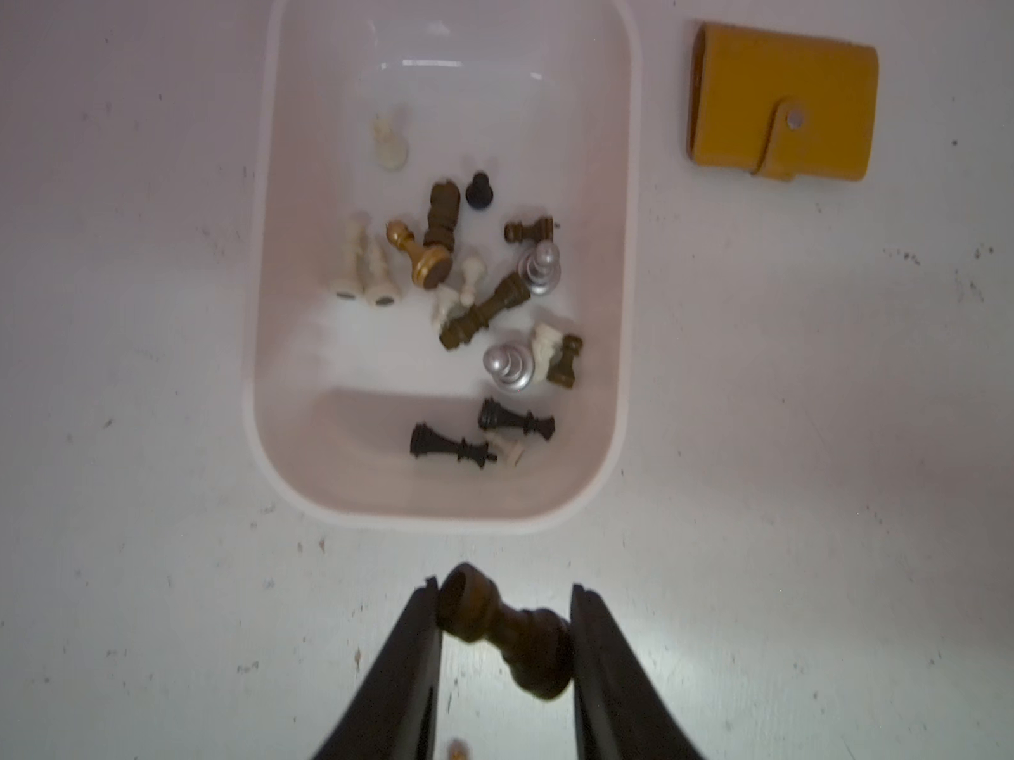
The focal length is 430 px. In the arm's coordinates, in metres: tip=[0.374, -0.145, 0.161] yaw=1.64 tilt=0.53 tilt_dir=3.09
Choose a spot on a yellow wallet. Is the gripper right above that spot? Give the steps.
Yellow wallet: pixel (780, 90)
Where the gripper would land: (501, 613)
Error right in the picture ≈ 0.171 m
Error up in the picture ≈ 0.211 m
Picture right, in the arm's axes = (cos(yaw), sin(yaw)) = (cos(1.64), sin(1.64)) = (-0.069, 0.998)
Picture up, in the arm's axes = (-sin(yaw), cos(yaw)) = (-0.998, -0.069)
Move = error right × picture right + error up × picture up = 0.171 × (-0.069, 0.998) + 0.211 × (-0.998, -0.069) = (-0.222, 0.156) m
Target = tip + move = (0.374, -0.145) + (-0.222, 0.156) = (0.152, 0.011) m
Distance to move = √((-0.222)² + 0.156²) = 0.271 m
Lined up (within 0.02 m)? 0.271 ≥ 0.02, so no
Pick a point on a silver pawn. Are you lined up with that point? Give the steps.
Silver pawn: pixel (539, 270)
Where the gripper would land: (501, 613)
Error right in the picture ≈ 0.032 m
Error up in the picture ≈ 0.112 m
Picture right, in the arm's axes = (cos(yaw), sin(yaw)) = (cos(1.64), sin(1.64)) = (-0.069, 0.998)
Picture up, in the arm's axes = (-sin(yaw), cos(yaw)) = (-0.998, -0.069)
Move = error right × picture right + error up × picture up = 0.032 × (-0.069, 0.998) + 0.112 × (-0.998, -0.069) = (-0.114, 0.024) m
Target = tip + move = (0.374, -0.145) + (-0.114, 0.024) = (0.260, -0.121) m
Distance to move = √((-0.114)² + 0.024²) = 0.116 m
Lined up (within 0.02 m)? 0.116 ≥ 0.02, so no
